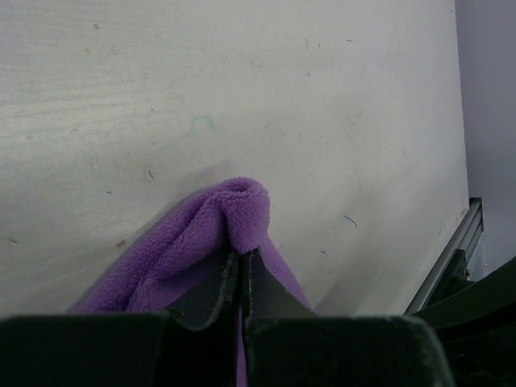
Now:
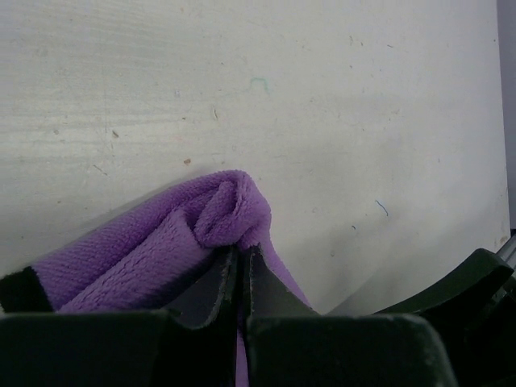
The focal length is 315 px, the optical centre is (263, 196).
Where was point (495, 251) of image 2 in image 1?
[455, 228]
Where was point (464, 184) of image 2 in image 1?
[428, 169]
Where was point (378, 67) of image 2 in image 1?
[338, 67]
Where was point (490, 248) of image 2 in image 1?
[452, 226]
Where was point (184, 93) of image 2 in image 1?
[105, 160]
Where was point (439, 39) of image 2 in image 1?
[398, 21]
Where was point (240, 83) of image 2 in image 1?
[178, 128]
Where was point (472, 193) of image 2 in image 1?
[436, 176]
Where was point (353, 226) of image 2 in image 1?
[322, 251]
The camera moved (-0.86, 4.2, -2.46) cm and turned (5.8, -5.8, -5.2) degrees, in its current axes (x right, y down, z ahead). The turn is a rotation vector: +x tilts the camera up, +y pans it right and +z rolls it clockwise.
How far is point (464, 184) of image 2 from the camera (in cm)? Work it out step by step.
In image 1: (428, 169)
Lens distortion: small
Without the rotation = (428, 169) rotated by (-5.8, 5.8, 5.2) degrees = (471, 218)
Disparity in y = 218 - 184 = 34 px
Pixels from centre = 218 - 196 = 22 px
Depth = (focal length * move down - pixels from centre * move ahead) / disparity = (315 * 4.2 - 22 * (-2.46)) / 34 = (1323 - (-54.12)) / 34 = 1377.12 / 34 = 40.5 cm
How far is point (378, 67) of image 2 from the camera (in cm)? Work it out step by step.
In image 1: (338, 67)
Lens distortion: small
Without the rotation = (338, 67) rotated by (-5.8, 5.8, 5.2) degrees = (379, 108)
Disparity in y = 108 - 67 = 41 px
Pixels from centre = 108 - 196 = -88 px
Depth = (focal length * move down - pixels from centre * move ahead) / disparity = (315 * 4.2 - (-88) * (-2.46)) / 41 = (1323 - 216.48) / 41 = 1106.52 / 41 = 27.0 cm
